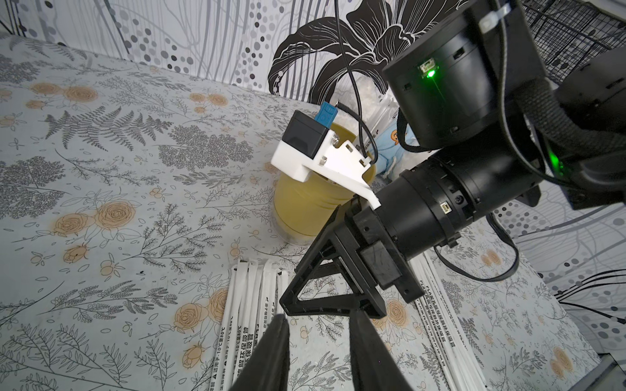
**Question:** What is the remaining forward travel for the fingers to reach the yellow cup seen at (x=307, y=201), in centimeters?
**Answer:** 17.4 centimeters forward.

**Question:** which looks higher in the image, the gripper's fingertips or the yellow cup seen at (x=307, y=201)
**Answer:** The yellow cup seen at (x=307, y=201) is higher in the image.

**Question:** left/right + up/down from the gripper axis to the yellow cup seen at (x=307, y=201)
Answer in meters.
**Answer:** You'd move 0.011 meters to the left and 0.038 meters down.

